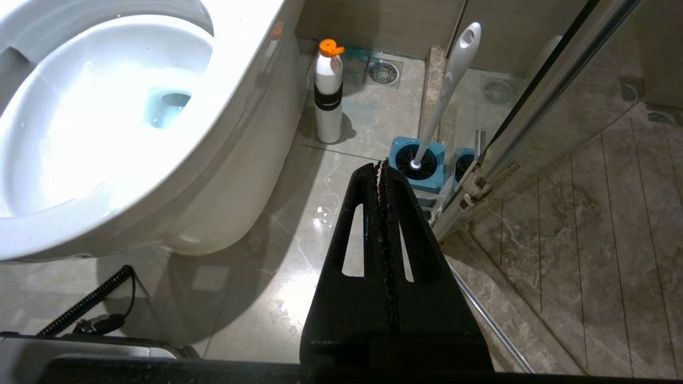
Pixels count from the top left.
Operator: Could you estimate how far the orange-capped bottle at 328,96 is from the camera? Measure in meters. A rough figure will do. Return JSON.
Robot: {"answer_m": 0.70}
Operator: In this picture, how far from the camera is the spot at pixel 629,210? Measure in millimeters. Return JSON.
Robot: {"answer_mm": 796}
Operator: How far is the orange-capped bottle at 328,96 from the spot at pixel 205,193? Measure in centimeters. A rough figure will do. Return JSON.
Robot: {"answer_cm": 33}
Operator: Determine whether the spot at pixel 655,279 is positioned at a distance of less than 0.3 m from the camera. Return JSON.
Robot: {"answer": false}
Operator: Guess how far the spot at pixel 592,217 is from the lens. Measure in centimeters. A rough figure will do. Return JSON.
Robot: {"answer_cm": 78}
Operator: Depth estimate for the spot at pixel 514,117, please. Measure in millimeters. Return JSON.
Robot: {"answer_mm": 352}
